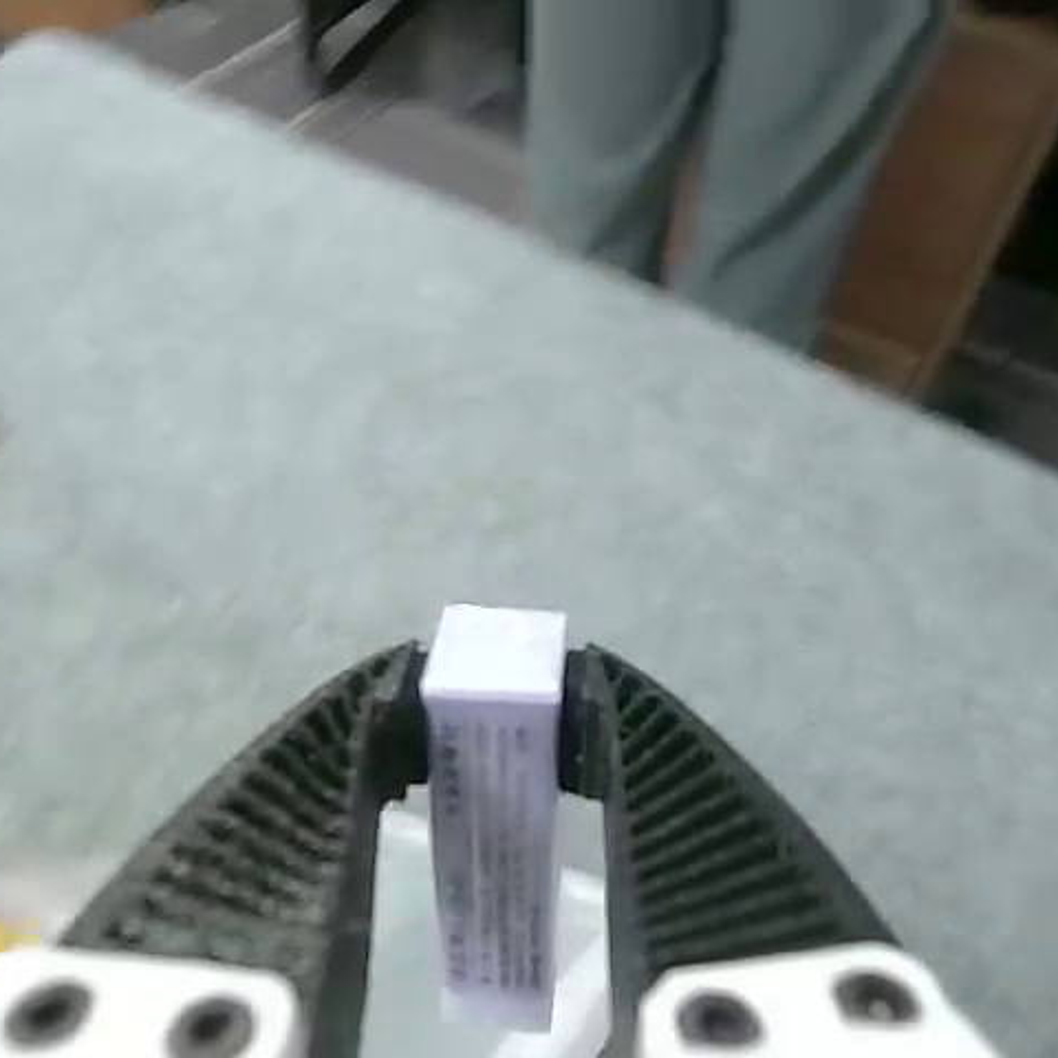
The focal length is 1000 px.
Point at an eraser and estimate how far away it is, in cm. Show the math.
Pixel: (492, 884)
Edges: (430, 816), (556, 820)
Apparent size = √((556 - 430)² + (820 - 816)²) = 126 px
Physical size ≈ 1.7 cm
Depth = focal length · physical size / apparent size = 1000 · 1.7 / 126 = 13.5 cm
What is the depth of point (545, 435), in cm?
46.2
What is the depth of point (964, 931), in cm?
34.2
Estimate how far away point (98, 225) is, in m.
0.533
